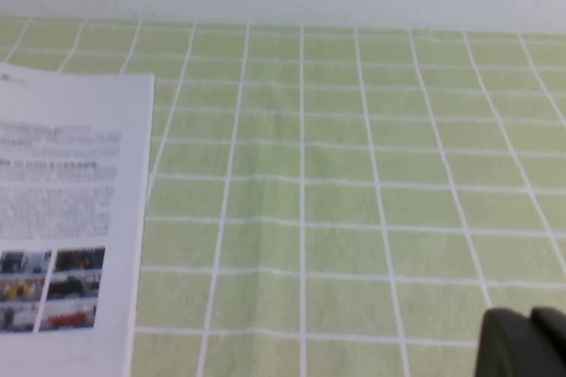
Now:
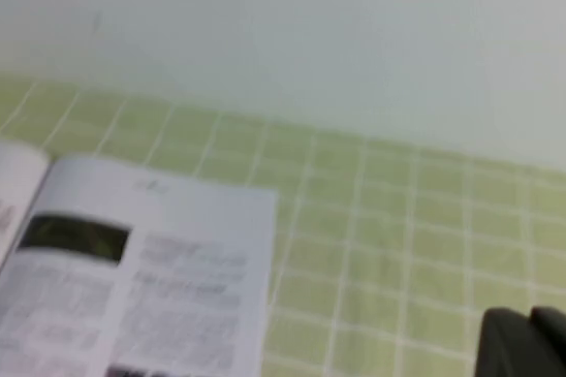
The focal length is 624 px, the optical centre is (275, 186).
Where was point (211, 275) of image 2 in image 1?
[78, 153]
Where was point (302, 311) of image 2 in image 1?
[189, 172]
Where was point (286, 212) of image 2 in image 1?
[165, 92]
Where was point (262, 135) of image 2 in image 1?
[134, 35]
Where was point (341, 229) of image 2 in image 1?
[229, 100]
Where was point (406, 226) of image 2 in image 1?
[300, 90]
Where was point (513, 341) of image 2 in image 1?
on the gripper
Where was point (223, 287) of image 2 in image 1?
[94, 162]
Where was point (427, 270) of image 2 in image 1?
[327, 121]
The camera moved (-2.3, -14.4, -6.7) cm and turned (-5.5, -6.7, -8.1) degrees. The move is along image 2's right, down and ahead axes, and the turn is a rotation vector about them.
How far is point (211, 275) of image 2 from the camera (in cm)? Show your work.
Match in image 1: (78, 153)
Lens distortion: small
Corrected for the turn = (78, 153) rotated by (5.5, 6.7, 8.1) degrees = (164, 72)
Shift in y = 72 - 275 = -203 px
Pixels from centre = 72 - 186 = -114 px
Depth = (focal length * move down - pixels from centre * move ahead) / shift = (624 * (-14.4) - (-114) * (-6.7)) / (-203) = (-8985.6 - 763.8) / (-203) = -9749.4 / (-203) = 48.0 cm
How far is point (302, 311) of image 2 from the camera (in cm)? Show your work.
Match in image 1: (189, 172)
Lens distortion: small
Corrected for the turn = (189, 172) rotated by (5.5, 6.7, 8.1) degrees = (269, 105)
Shift in y = 105 - 311 = -206 px
Pixels from centre = 105 - 186 = -81 px
Depth = (focal length * move down - pixels from centre * move ahead) / shift = (624 * (-14.4) - (-81) * (-6.7)) / (-206) = (-8985.6 - 542.7) / (-206) = -9528.3 / (-206) = 46.3 cm
